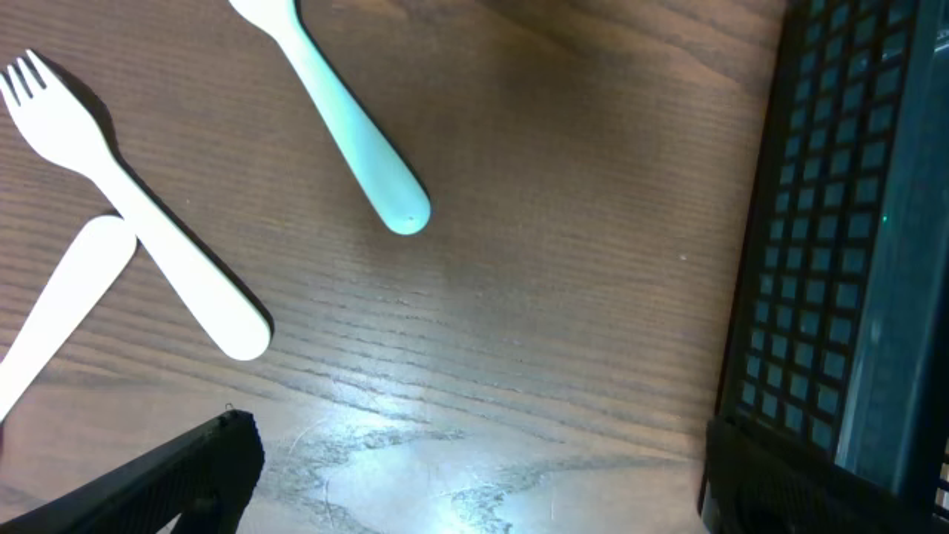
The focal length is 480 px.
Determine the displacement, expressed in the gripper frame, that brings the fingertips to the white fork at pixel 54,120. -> 17.7 centimetres left, 4.0 centimetres up, 13.5 centimetres forward
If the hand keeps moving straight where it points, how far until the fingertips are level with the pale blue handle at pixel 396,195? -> 13.6 centimetres
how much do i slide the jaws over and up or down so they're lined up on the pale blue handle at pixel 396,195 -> 3.6 centimetres left, 0.7 centimetres up
